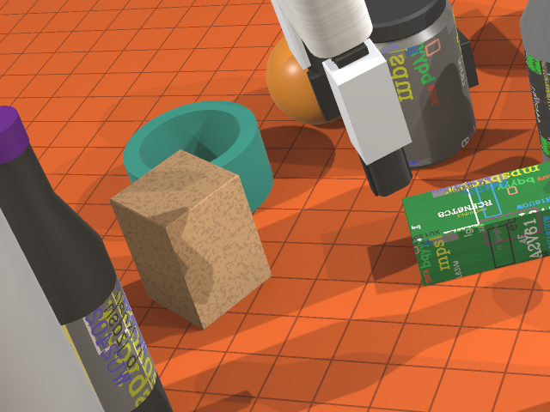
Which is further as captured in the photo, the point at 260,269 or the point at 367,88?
the point at 260,269

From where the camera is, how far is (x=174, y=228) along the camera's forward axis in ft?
2.867

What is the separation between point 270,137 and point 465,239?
249mm

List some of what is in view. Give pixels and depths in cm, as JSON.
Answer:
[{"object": "box", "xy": [192, 237], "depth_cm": 88.6}]

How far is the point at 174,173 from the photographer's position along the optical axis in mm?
916

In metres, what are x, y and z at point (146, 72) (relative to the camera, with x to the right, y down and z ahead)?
(-0.110, -0.115, 1.215)

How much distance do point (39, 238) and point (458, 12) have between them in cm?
52.8

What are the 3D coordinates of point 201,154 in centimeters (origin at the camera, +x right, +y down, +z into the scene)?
(-5.6, -3.9, 107.0)

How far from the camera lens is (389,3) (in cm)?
95.1

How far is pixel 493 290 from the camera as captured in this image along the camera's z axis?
0.878 m

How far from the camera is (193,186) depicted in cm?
89.8

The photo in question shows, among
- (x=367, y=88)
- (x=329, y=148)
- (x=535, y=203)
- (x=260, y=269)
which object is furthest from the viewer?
(x=329, y=148)

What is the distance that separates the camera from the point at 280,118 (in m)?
1.102

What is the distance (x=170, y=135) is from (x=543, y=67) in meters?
0.295

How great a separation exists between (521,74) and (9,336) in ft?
2.055

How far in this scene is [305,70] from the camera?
1033mm

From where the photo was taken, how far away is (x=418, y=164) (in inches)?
39.07

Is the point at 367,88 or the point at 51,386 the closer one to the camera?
the point at 51,386
